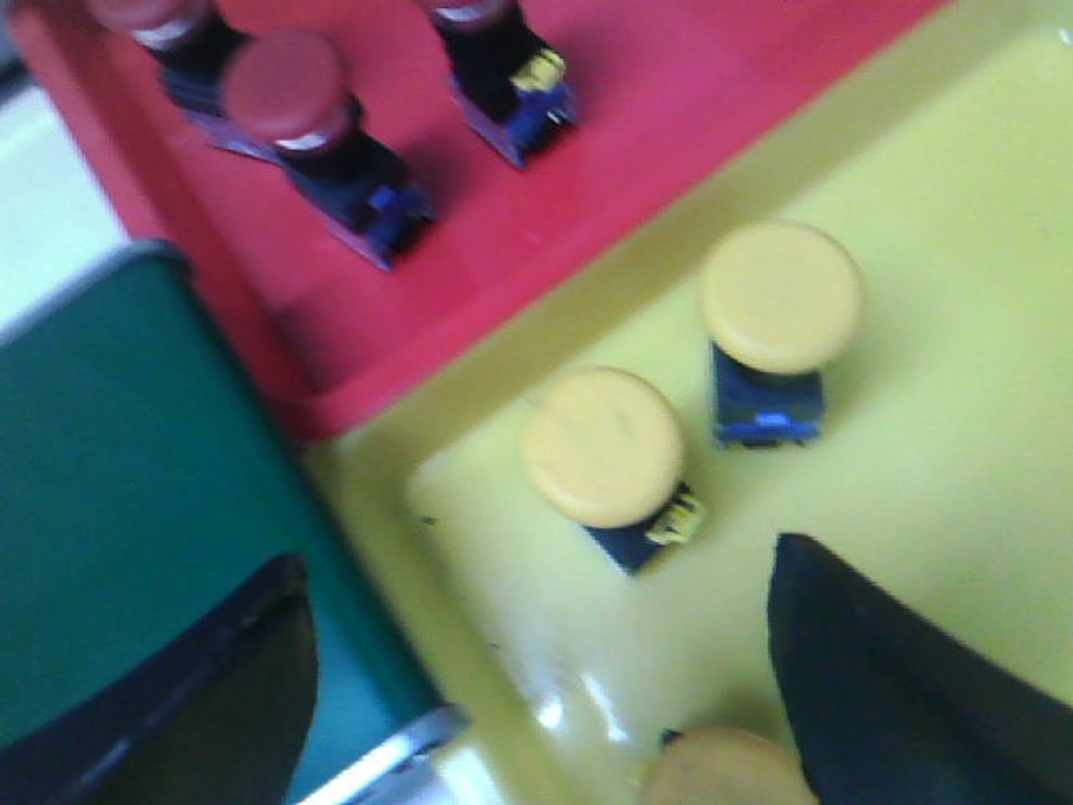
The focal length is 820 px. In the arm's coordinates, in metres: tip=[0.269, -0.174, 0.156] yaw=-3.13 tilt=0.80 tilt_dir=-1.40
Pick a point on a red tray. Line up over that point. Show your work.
Red tray: at (679, 79)
Going straight down, the gripper lands at: (634, 689)
Offset right in the picture ≈ 0.033 m
Offset up in the picture ≈ 0.212 m
Picture right, in the arm's axes = (cos(yaw), sin(yaw)) = (cos(-3.13), sin(-3.13)) = (-1.000, -0.012)
Picture up, in the arm's axes = (-sin(yaw), cos(yaw)) = (0.012, -1.000)
Move = offset right × picture right + offset up × picture up = 0.033 × (-1.000, -0.012) + 0.212 × (0.012, -1.000) = (-0.030, -0.212) m
New position = tip + move = (0.269, -0.174) + (-0.030, -0.212) = (0.239, -0.386) m
Distance to move = √((-0.030)² + (-0.212)²) = 0.214 m
Lined up before moving (within 0.02 m)? 0.214 ≥ 0.02, so no
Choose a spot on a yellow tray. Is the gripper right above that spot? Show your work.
Yellow tray: at (933, 158)
Going straight down, the gripper lands at: (634, 689)
Offset right in the picture ≈ 0.113 m
Offset up in the picture ≈ 0.164 m
Picture right, in the arm's axes = (cos(yaw), sin(yaw)) = (cos(-3.13), sin(-3.13)) = (-1.000, -0.012)
Picture up, in the arm's axes = (-sin(yaw), cos(yaw)) = (0.012, -1.000)
Move = offset right × picture right + offset up × picture up = 0.113 × (-1.000, -0.012) + 0.164 × (0.012, -1.000) = (-0.111, -0.165) m
New position = tip + move = (0.269, -0.174) + (-0.111, -0.165) = (0.158, -0.339) m
Distance to move = √((-0.111)² + (-0.165)²) = 0.199 m
Lined up (within 0.02 m)? 0.199 ≥ 0.02, so no
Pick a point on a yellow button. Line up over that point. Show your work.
Yellow button: at (780, 285)
Going straight down, the gripper lands at: (634, 689)
Offset right in the picture ≈ 0.047 m
Offset up in the picture ≈ 0.081 m
Picture right, in the arm's axes = (cos(yaw), sin(yaw)) = (cos(-3.13), sin(-3.13)) = (-1.000, -0.012)
Picture up, in the arm's axes = (-sin(yaw), cos(yaw)) = (0.012, -1.000)
Move = offset right × picture right + offset up × picture up = 0.047 × (-1.000, -0.012) + 0.081 × (0.012, -1.000) = (-0.046, -0.082) m
New position = tip + move = (0.269, -0.174) + (-0.046, -0.082) = (0.223, -0.256) m
Distance to move = √((-0.046)² + (-0.082)²) = 0.094 m
Lined up before moving (within 0.02 m)? 0.094 ≥ 0.02, so no
